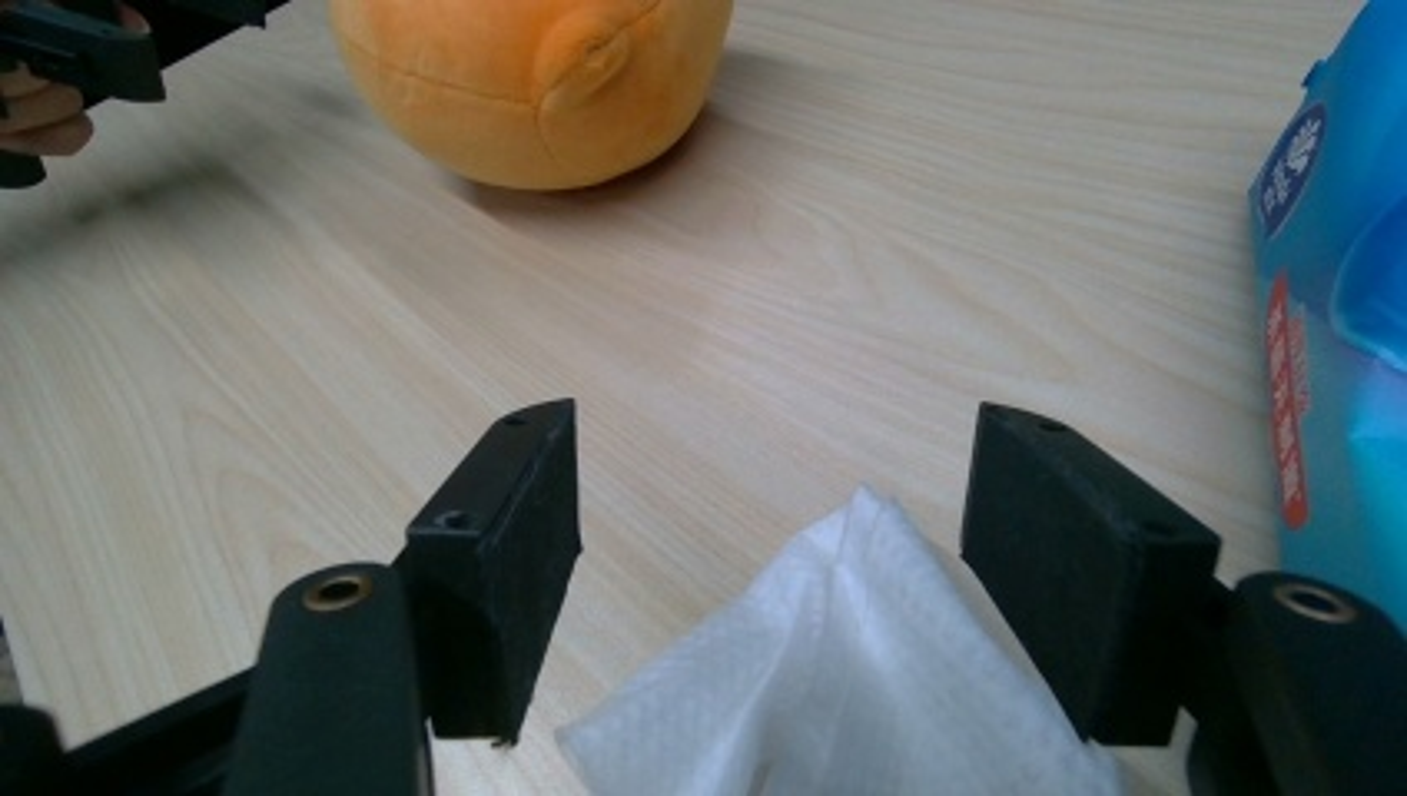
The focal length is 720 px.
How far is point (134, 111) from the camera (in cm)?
44.7
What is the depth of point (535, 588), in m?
0.081
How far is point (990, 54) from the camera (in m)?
0.277
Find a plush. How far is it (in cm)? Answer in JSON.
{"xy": [545, 91], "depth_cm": 21.5}
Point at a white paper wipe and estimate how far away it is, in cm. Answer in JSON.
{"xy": [837, 688], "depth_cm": 12.7}
